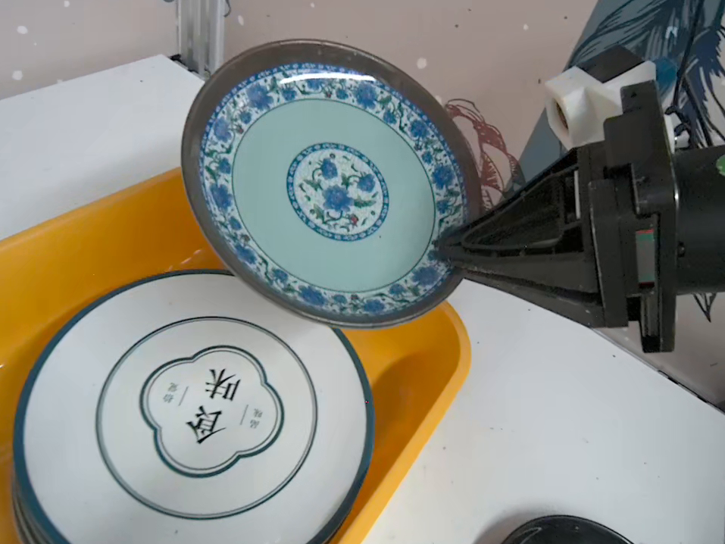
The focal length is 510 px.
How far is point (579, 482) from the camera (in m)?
0.372
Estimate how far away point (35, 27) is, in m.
0.498
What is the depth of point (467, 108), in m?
0.512
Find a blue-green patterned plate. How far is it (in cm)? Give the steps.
Position in the image: (326, 157)
Opposite edges: (186, 121), (448, 230)
Apparent span = sqrt((448 - 186)**2 + (230 - 121)**2) = 284 px
Physical span ~ 13.8 cm
Depth = focal length * physical span / apparent span = 510 * 13.8 / 284 = 24.8 cm
